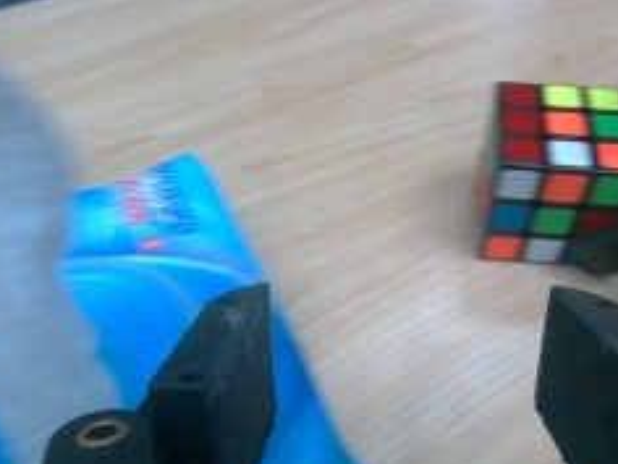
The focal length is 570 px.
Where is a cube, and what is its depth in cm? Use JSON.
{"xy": [561, 163], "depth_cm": 21.7}
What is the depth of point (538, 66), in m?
0.351
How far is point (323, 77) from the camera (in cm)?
35.1
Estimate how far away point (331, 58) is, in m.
0.362
